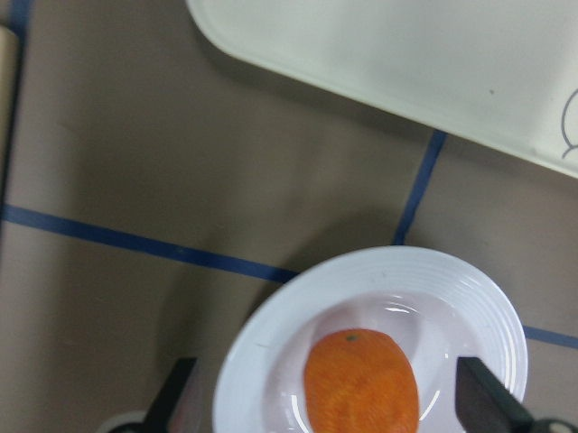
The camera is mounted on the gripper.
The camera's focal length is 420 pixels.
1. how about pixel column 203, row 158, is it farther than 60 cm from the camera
No
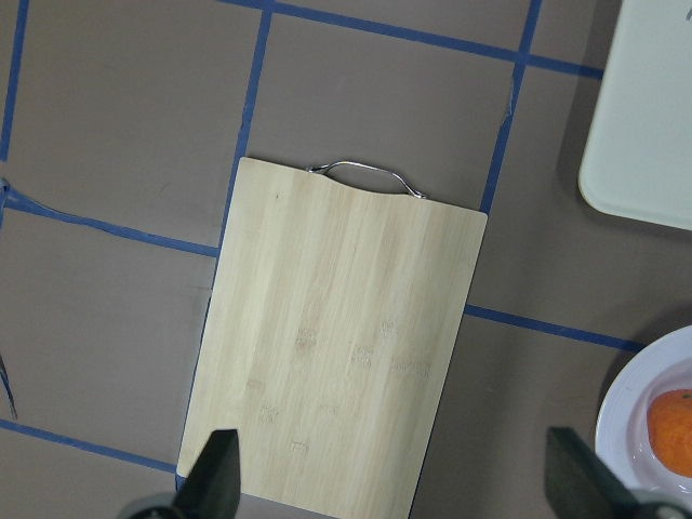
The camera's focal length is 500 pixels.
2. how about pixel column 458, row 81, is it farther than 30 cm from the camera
Yes
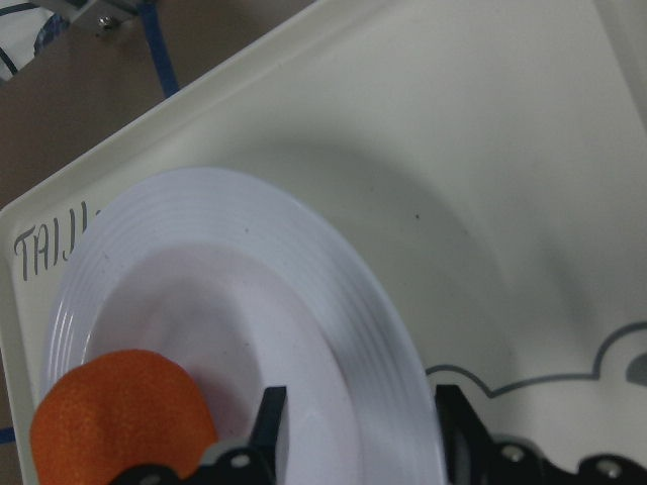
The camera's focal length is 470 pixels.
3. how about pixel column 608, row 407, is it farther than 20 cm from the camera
No
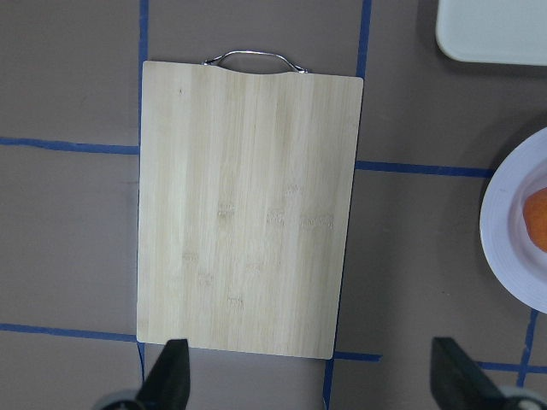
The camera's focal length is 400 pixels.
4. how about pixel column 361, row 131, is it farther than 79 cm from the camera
No
